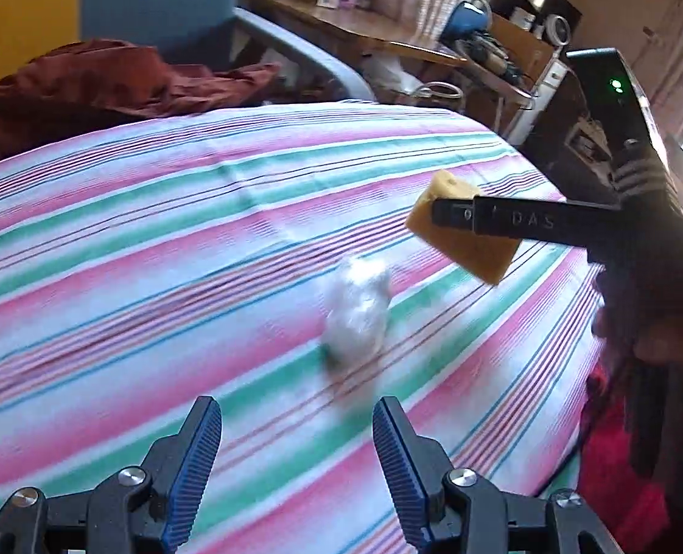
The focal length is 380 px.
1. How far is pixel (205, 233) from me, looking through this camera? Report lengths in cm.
Close to 25.3 cm.
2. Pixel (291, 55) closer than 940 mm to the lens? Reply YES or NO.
YES
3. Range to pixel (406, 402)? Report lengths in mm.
I'd say 220 mm.
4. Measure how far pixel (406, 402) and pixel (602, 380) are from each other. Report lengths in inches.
Straight line: 7.9 in.
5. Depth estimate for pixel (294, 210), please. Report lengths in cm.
About 30.0 cm from the camera.
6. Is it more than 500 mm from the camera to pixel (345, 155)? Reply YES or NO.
NO
